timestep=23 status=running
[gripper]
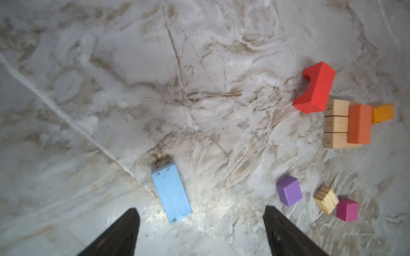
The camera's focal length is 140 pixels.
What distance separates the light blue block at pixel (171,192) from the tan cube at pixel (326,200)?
About 0.251 meters.
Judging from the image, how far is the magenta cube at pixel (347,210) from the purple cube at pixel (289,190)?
About 0.139 meters.
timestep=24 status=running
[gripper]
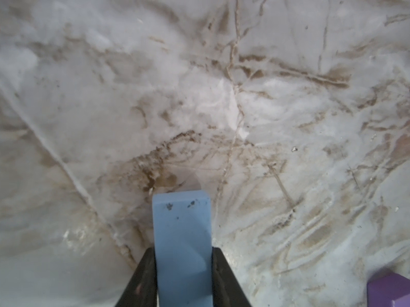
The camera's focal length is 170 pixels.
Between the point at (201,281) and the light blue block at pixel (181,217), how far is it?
About 0.032 meters.
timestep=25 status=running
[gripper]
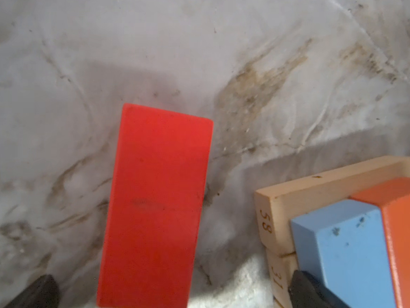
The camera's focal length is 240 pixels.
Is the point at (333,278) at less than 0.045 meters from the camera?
No.
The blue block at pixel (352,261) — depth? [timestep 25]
About 0.098 meters.
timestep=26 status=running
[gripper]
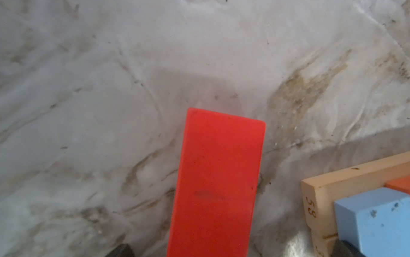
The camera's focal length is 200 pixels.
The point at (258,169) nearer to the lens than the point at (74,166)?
Yes.
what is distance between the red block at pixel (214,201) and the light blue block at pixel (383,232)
About 0.072 meters.
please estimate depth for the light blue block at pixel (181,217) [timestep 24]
About 0.083 meters.
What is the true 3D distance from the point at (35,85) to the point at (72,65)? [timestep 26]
About 0.017 meters.
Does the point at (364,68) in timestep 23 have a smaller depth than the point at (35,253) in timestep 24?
No.
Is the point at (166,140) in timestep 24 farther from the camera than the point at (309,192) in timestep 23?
No.
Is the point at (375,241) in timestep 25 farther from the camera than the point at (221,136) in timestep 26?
Yes.
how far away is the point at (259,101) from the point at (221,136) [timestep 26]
About 0.036 meters.
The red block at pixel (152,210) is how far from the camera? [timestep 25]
About 0.073 meters.
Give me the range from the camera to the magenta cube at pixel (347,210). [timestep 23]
About 0.252 meters.
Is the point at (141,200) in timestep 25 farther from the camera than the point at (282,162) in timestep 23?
No.
